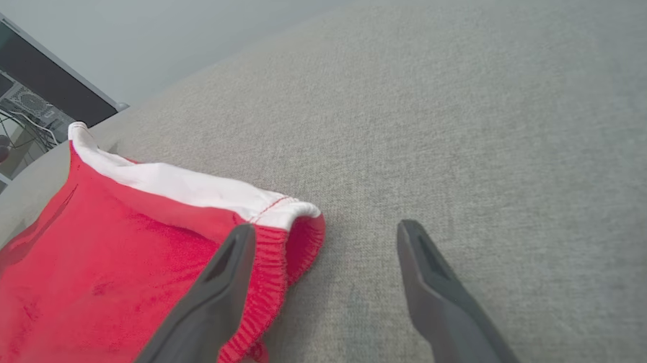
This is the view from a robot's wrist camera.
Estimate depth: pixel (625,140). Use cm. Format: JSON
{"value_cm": 11.5}

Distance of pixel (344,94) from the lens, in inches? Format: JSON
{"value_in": 8.0}

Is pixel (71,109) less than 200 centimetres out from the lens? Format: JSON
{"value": true}

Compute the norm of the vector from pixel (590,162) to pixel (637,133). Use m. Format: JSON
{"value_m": 0.018}

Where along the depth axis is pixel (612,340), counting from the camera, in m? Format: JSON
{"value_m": 0.092}

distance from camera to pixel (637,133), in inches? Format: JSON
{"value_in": 4.5}

